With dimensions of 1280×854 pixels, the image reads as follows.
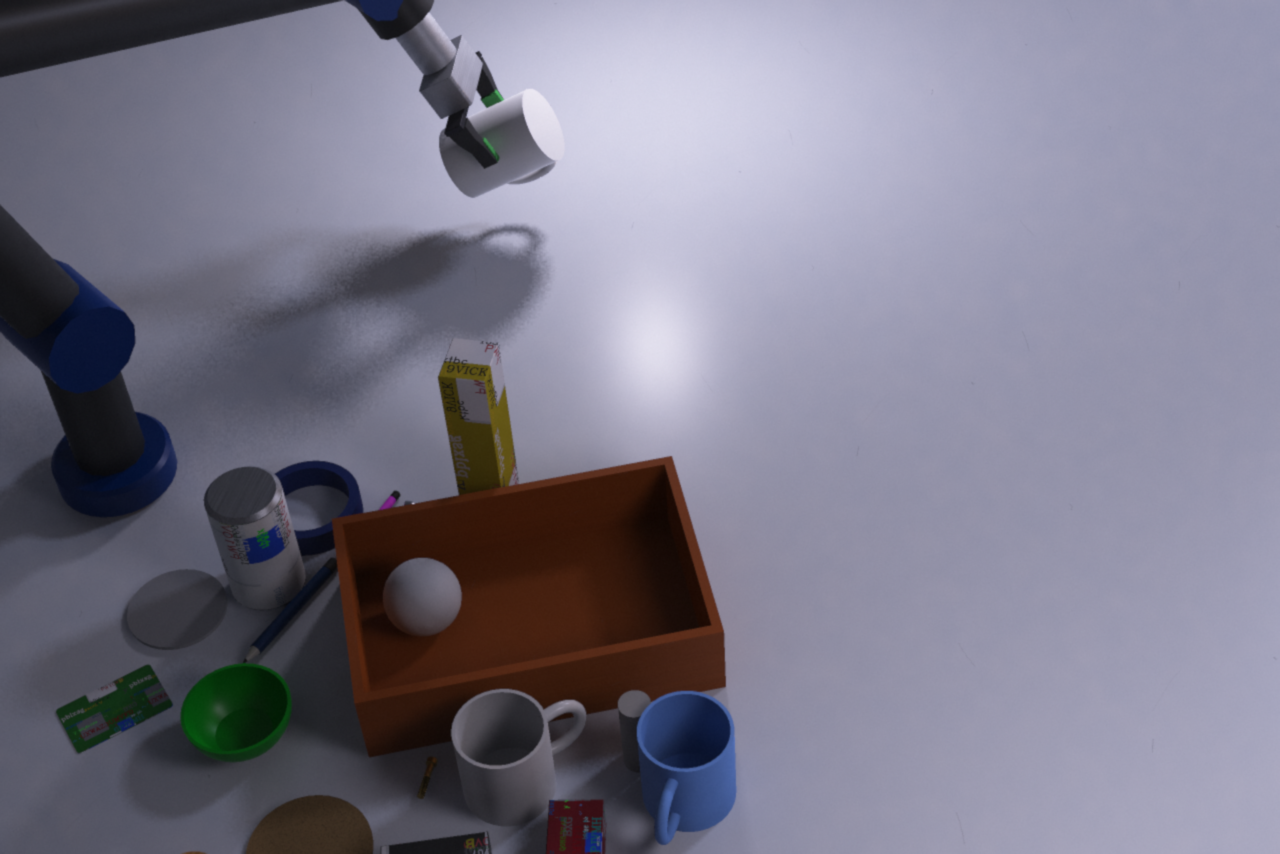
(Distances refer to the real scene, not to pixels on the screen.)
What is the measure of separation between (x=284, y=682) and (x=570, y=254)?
608 millimetres

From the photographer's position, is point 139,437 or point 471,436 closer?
point 471,436

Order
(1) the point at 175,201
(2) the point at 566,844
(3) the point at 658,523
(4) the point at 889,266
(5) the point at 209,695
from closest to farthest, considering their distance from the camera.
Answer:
(2) the point at 566,844 → (5) the point at 209,695 → (3) the point at 658,523 → (4) the point at 889,266 → (1) the point at 175,201

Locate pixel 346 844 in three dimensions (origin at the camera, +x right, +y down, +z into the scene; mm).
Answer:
(-231, 328, 1529)

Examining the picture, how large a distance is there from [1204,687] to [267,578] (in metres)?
0.79

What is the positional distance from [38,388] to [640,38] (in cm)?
80.9

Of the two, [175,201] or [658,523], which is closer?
[658,523]

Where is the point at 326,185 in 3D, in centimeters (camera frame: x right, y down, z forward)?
(-34.1, -26.3, 211.3)

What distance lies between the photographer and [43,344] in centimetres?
163.7

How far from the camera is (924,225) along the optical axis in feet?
6.61

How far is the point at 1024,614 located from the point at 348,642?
1.870ft

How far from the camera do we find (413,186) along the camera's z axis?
6.902 ft

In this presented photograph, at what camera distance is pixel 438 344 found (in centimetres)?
192.8

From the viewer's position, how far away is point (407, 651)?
1660 mm

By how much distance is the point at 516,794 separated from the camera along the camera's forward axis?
1.51 meters

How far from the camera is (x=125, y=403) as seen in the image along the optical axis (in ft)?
5.74

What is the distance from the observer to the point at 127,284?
2016 mm
